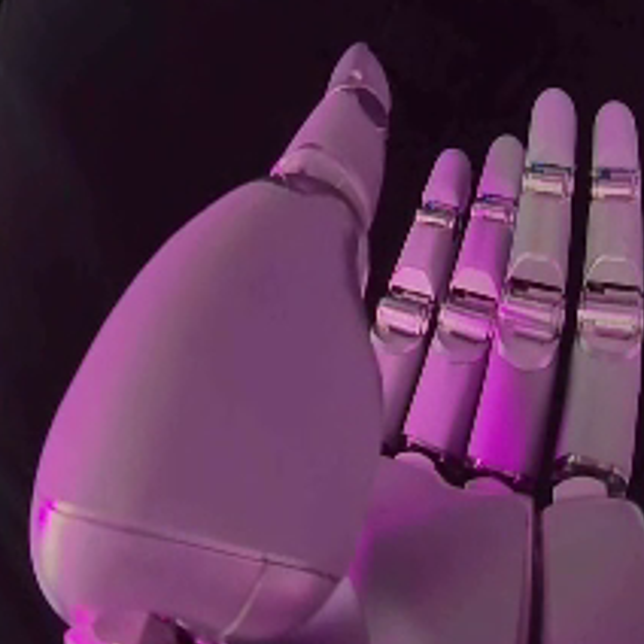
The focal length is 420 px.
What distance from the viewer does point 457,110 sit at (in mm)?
563

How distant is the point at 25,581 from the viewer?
0.72m

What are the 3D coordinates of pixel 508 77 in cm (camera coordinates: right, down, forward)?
(28.6, -28.3, 54.5)

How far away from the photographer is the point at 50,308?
722mm

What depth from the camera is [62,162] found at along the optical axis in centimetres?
73.0

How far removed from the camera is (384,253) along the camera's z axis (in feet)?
1.91

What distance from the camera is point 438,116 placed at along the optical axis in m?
0.57

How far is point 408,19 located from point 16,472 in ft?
3.37

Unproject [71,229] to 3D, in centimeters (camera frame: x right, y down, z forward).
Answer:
(-48.6, -12.6, 71.7)

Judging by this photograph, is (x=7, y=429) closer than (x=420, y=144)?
No

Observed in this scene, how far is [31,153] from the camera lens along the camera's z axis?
29.61 inches

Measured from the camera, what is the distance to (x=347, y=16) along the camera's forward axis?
1.996 ft

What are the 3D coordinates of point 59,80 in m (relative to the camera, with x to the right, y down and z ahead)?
(-0.587, -0.402, 0.745)

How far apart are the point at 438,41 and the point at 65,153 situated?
0.74 m

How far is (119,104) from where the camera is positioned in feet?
2.31

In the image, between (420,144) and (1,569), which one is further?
(1,569)

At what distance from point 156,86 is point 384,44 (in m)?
0.42

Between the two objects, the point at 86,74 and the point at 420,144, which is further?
the point at 86,74

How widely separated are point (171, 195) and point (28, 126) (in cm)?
45.2

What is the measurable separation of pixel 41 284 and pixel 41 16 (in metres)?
0.56

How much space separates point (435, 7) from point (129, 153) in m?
0.58
